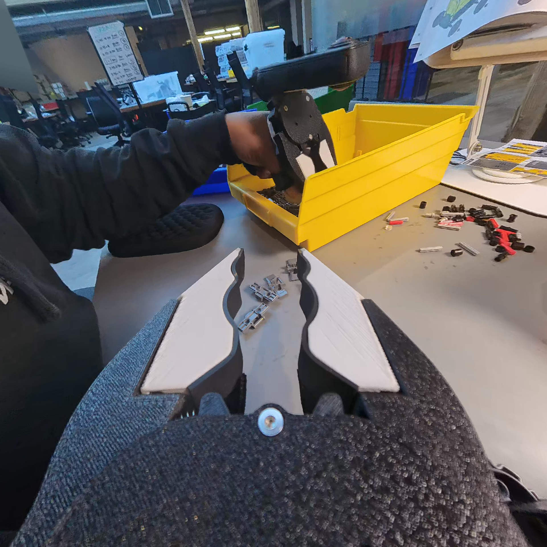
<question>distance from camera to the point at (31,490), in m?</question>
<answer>Roughly 0.147 meters.</answer>
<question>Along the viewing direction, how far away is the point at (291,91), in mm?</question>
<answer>Roughly 239 millimeters.</answer>
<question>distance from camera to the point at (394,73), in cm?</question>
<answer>Roughly 384.3 centimeters.</answer>
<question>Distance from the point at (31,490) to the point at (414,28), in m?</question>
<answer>Roughly 5.332 meters.</answer>
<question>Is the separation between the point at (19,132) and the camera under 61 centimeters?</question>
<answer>Yep.</answer>
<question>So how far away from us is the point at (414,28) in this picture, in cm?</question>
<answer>Roughly 331.4 centimeters.</answer>
